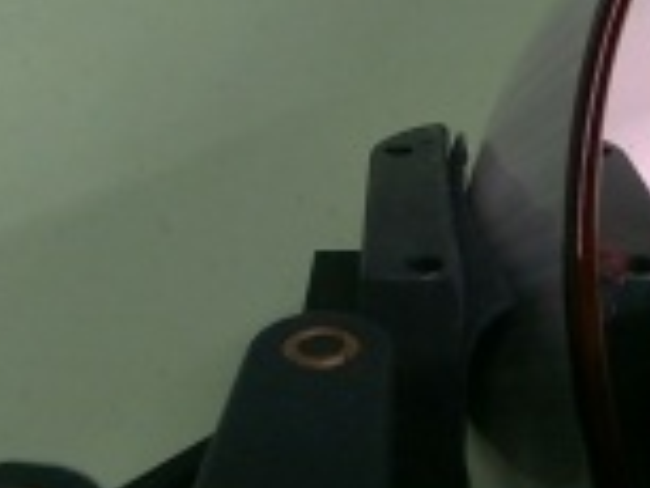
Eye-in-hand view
How far is the point at (163, 443) to the point at (112, 269)? In inches, please. A rough figure will do. Tell me briefly.
Looks like 1 in.
What's the depth to the point at (125, 99)? In inches, please. A rough figure will do. Tell me briefly.
5 in, roughly.
Compute the depth of the point at (112, 269) in camera coordinates. In inches, please. A rough figure will do. Tell me briefly.
Close to 5 in.
Which one is more in the foreground, the point at (643, 239) or the point at (312, 227)? Tell me briefly.
The point at (643, 239) is closer.
Distance of the point at (193, 133) from the lens? In inches, please. A rough figure will do. Tell me briefly.
It's about 5 in away.
Is the point at (163, 443) nearer than 9 in to the camera or not? Answer yes or no.
Yes
